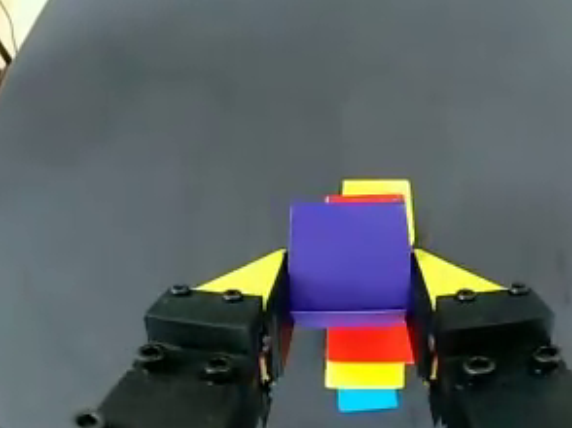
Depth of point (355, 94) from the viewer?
301 millimetres
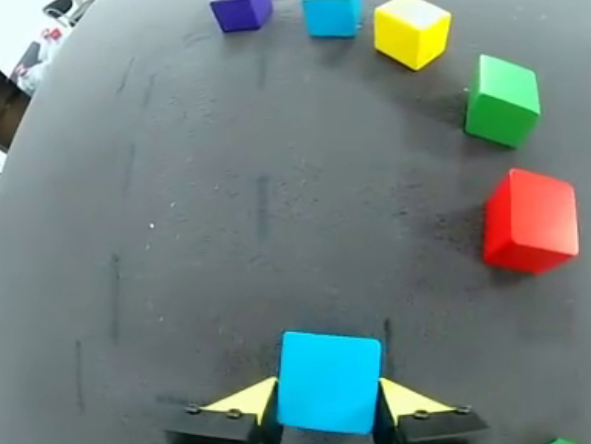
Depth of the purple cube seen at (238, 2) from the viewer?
177 millimetres
